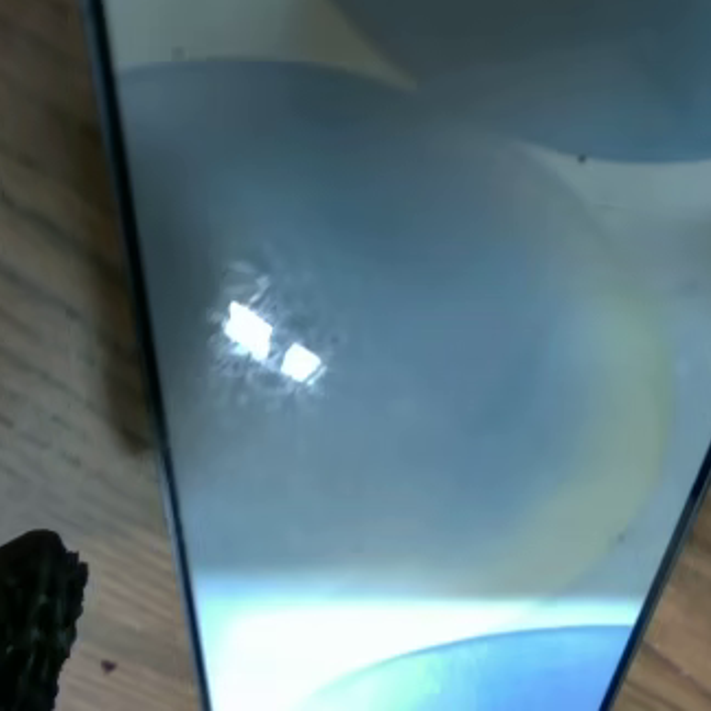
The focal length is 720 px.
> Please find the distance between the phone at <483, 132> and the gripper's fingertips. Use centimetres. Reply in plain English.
The phone at <483, 132> is located 5.8 cm from the end effector's fingertips.
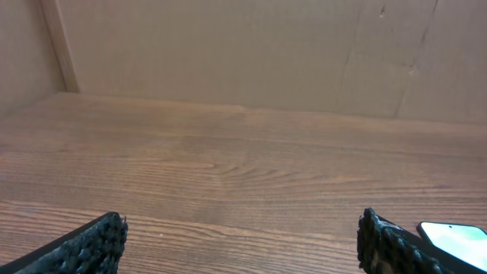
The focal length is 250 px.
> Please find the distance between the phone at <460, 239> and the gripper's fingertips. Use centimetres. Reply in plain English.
The phone at <460, 239> is located 33.8 cm from the end effector's fingertips.
